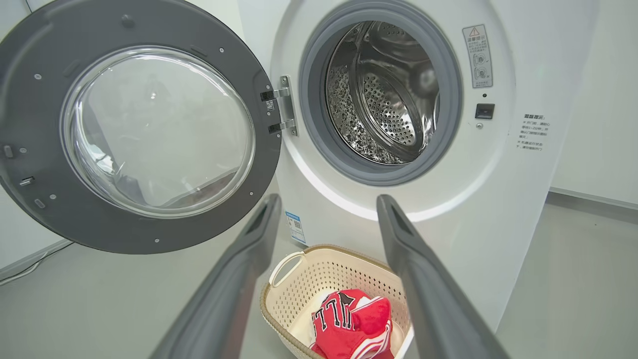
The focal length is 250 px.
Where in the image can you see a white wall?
(597, 99)

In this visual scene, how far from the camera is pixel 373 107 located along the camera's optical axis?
31.68 inches

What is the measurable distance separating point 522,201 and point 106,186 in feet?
2.074

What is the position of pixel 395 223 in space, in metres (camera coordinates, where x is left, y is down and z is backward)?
(-0.033, 0.013, -0.100)

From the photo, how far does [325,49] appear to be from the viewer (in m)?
0.486

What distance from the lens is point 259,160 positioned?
1.815 feet

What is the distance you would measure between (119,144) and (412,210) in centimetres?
52.1

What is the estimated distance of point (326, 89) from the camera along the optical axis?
588mm

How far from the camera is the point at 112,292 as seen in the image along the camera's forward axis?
0.742m

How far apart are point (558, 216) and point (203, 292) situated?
1.142 metres

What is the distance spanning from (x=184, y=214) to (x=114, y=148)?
14.2 centimetres

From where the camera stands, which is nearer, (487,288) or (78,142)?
(78,142)

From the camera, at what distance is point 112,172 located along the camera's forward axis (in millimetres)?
374

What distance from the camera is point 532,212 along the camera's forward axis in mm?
342

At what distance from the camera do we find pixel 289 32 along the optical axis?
1.625ft

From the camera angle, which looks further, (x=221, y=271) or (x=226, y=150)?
(x=226, y=150)

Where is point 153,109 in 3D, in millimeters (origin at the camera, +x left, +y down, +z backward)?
(262, -133, -392)

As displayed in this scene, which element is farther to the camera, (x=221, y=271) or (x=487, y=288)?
(x=487, y=288)
